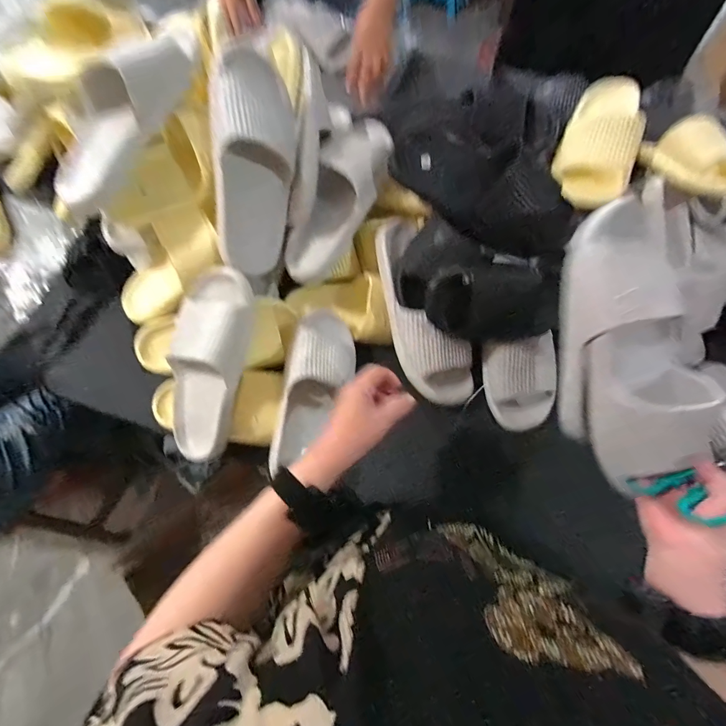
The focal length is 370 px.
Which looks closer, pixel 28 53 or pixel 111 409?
pixel 28 53

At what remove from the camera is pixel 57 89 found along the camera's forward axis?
0.488 m

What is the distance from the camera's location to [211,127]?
0.471 metres

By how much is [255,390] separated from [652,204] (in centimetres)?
63.4

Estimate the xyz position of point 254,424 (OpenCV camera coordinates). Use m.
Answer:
(-0.155, 0.089, 0.533)

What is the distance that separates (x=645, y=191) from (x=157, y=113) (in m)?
0.683

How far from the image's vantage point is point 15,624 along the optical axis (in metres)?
1.176

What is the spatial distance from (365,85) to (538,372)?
70.3 cm

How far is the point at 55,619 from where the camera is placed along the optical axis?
3.882 ft

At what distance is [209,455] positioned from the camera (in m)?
0.501

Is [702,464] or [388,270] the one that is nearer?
[702,464]

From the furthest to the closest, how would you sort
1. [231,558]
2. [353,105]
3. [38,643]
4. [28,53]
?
[38,643] → [353,105] → [28,53] → [231,558]

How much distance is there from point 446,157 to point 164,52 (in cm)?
37.2

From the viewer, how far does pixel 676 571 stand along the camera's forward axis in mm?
348

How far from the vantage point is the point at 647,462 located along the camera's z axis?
1.300 feet

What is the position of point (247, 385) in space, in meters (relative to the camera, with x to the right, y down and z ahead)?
(-0.165, 0.033, 0.533)

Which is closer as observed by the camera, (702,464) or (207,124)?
(702,464)

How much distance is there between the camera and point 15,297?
2.118ft

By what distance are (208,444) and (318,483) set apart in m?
0.232

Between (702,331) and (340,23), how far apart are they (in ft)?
3.253

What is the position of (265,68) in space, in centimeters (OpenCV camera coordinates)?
(-12.2, -37.0, 46.8)

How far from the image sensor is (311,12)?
0.850 meters

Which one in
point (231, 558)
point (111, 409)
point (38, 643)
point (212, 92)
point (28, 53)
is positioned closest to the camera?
point (231, 558)
